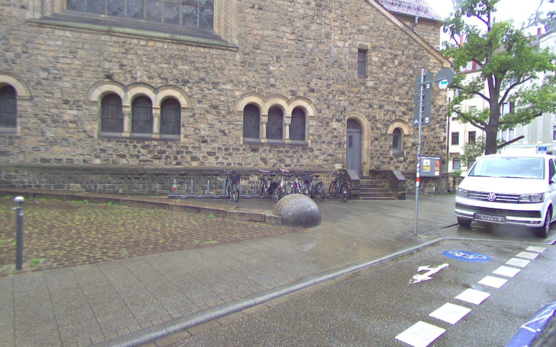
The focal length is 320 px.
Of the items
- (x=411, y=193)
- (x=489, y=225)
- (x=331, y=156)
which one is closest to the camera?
(x=489, y=225)

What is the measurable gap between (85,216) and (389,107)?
13945 millimetres

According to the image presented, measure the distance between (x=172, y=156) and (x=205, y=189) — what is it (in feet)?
5.73

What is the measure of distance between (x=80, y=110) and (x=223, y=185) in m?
5.67

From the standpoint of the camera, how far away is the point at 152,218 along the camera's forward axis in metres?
7.48

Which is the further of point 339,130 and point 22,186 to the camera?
point 339,130

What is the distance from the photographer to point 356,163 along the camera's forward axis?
15.8 meters

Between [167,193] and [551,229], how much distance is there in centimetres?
1149

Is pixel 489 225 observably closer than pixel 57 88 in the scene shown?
Yes

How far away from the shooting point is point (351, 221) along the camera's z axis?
8.31 metres

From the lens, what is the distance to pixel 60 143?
36.2 feet

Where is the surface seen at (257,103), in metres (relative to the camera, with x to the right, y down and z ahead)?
(-0.82, -2.80, 12.99)

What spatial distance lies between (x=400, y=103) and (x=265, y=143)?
7756 millimetres

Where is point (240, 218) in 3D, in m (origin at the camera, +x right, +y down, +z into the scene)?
(-0.95, 1.11, 8.01)

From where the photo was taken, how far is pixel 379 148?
1581 centimetres

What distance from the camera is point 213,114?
1248 cm

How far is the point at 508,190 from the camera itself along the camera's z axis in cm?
720

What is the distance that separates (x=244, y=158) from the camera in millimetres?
12869

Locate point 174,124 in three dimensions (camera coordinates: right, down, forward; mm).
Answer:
(-4103, -1866, 12453)

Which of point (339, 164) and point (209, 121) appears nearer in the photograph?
point (209, 121)

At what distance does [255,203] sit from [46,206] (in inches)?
230

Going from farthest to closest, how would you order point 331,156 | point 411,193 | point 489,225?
point 411,193, point 331,156, point 489,225

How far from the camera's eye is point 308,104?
13.6 metres
